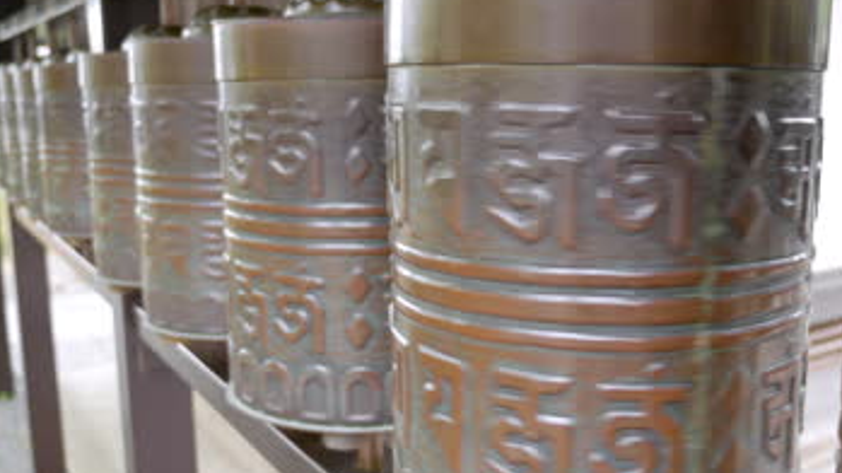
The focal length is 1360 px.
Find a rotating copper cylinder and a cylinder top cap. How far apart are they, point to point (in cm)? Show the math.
Rotating copper cylinder: pixel (310, 211), depth ≈ 114.2 cm
Cylinder top cap: pixel (609, 15), depth ≈ 80.9 cm
Difference in the image plane ≈ 24.5 cm
Depth difference = 114.2 − 80.9 = 33.3 cm
Total distance = √(difference in the image plane² + depth difference²) = √(24.5² + 33.3²) = 41.3 cm
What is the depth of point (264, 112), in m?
1.144
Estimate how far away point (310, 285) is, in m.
1.157
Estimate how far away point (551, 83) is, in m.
0.824
